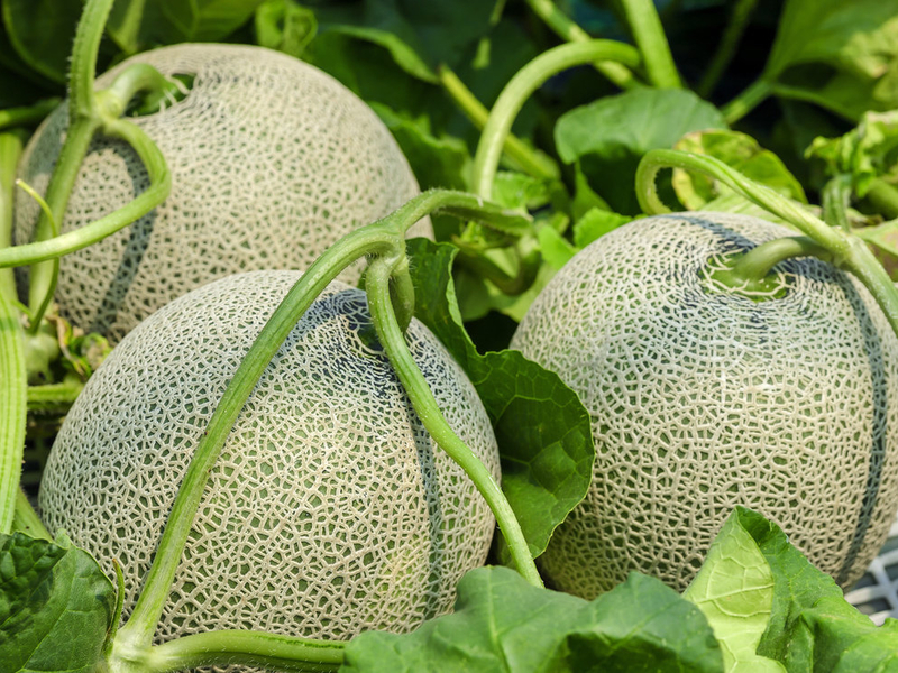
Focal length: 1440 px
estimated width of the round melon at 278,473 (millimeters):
138
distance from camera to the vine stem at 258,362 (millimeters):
438
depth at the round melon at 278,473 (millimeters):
440
